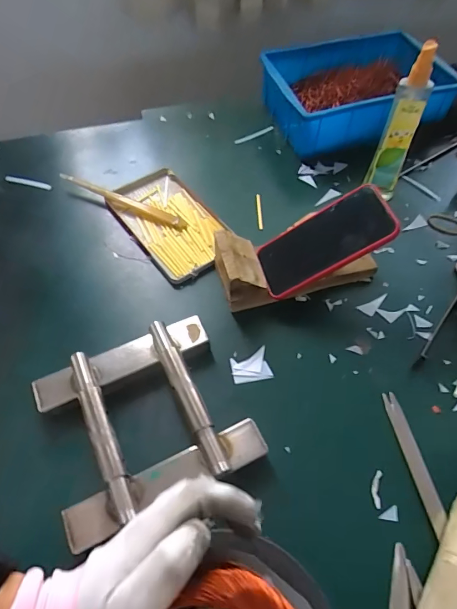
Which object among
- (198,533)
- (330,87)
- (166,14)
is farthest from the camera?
(166,14)

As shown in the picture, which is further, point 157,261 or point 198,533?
point 157,261

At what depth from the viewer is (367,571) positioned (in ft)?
1.223

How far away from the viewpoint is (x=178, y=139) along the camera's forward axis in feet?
2.405

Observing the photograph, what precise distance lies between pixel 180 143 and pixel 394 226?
0.441 metres

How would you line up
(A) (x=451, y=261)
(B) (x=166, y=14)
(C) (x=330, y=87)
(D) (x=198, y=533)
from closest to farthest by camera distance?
(D) (x=198, y=533) → (A) (x=451, y=261) → (C) (x=330, y=87) → (B) (x=166, y=14)

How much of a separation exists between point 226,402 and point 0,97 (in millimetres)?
1758

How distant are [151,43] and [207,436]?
3.939 feet

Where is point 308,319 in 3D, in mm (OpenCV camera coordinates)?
(102, 19, 524)

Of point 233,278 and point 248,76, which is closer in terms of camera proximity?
point 233,278

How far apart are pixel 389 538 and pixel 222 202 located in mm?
535

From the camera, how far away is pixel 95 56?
1351 millimetres

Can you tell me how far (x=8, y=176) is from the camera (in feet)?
2.102

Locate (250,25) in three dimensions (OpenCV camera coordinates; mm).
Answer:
(53, -680, 999)

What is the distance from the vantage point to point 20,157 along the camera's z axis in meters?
0.679

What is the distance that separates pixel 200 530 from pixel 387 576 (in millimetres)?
235

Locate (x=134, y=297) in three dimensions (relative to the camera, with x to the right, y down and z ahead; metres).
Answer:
(-0.124, -0.010, 0.539)

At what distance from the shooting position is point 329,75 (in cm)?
74.4

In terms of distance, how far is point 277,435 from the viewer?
43.8 centimetres

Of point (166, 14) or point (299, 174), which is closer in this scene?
point (299, 174)

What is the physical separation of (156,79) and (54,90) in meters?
0.489

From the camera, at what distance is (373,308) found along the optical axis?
0.525 metres

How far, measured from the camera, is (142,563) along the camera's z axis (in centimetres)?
22.6
